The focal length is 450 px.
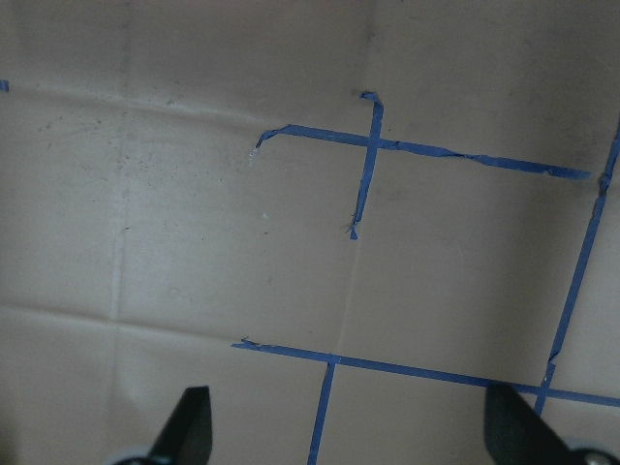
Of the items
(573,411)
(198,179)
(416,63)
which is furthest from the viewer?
(573,411)

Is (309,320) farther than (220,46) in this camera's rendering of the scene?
Yes

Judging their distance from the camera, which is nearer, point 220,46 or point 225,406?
point 220,46

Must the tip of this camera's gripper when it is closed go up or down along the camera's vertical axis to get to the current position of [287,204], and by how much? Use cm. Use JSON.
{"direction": "up", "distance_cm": 8.6}

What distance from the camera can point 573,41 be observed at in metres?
0.425

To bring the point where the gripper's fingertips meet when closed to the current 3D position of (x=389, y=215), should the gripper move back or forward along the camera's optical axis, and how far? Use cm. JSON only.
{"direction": "forward", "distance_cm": 30.7}

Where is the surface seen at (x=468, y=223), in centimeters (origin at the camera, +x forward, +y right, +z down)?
(46.6, 16.2, -1.0)

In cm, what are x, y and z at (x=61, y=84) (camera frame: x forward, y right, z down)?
(44.9, -25.1, -14.8)

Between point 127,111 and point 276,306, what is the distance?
0.831ft

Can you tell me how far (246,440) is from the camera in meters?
0.530

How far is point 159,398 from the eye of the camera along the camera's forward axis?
20.55 inches

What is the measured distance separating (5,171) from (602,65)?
0.609 metres

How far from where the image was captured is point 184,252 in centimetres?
48.3

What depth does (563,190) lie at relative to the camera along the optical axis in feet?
1.494

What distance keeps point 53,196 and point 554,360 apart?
57.0cm

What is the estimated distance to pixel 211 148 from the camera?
45.8 centimetres

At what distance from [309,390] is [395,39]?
15.10 inches

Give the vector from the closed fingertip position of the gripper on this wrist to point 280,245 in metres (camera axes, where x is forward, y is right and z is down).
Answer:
(0.318, -0.045, -0.044)

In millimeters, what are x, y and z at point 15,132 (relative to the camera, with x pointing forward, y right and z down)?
(461, -304, -103)

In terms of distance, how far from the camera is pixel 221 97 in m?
0.447

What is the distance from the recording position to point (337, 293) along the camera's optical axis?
1.599ft

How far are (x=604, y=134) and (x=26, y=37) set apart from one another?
0.577 m

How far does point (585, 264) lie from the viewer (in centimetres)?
47.1

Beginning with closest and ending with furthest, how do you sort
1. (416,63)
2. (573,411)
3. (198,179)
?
1. (416,63)
2. (198,179)
3. (573,411)

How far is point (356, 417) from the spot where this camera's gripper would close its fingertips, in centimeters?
39.3

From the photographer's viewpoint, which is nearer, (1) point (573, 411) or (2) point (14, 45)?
(2) point (14, 45)

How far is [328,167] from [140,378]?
322mm
